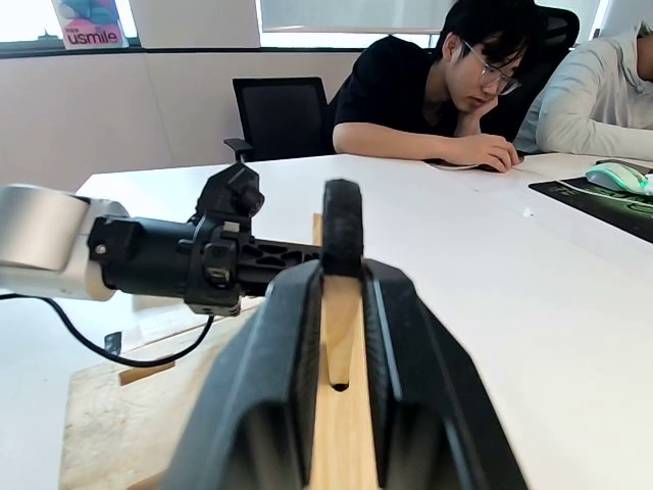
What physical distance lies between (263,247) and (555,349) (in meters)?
0.250

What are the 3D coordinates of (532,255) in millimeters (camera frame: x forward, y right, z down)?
(372, 239, -4)

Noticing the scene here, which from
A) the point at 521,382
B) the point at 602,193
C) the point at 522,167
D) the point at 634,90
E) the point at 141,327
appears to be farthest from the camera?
the point at 634,90

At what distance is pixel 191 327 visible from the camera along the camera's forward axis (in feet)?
0.905

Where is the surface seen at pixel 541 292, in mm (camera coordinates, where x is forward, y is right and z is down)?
(316, 212, 34)

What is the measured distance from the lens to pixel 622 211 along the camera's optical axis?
477 millimetres

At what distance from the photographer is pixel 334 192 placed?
0.106 meters

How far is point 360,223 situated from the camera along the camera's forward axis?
0.326 feet

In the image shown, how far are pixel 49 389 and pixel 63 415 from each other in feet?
0.109

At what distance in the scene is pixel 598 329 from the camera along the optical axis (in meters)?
0.274

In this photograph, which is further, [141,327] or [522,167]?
[522,167]

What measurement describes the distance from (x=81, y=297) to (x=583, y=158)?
92.0 centimetres

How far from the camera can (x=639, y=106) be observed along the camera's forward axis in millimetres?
883

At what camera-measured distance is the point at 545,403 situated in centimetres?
21.7

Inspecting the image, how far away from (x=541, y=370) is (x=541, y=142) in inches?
32.70

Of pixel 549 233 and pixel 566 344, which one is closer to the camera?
pixel 566 344

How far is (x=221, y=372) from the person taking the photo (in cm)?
6.2

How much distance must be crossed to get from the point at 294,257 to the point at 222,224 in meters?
0.046

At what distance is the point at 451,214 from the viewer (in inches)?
18.29

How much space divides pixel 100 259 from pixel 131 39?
1561 mm

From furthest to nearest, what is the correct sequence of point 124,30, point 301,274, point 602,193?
point 124,30, point 602,193, point 301,274

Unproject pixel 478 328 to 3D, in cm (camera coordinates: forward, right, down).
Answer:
(27.6, 12.9, 6.2)

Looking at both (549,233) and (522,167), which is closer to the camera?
(549,233)
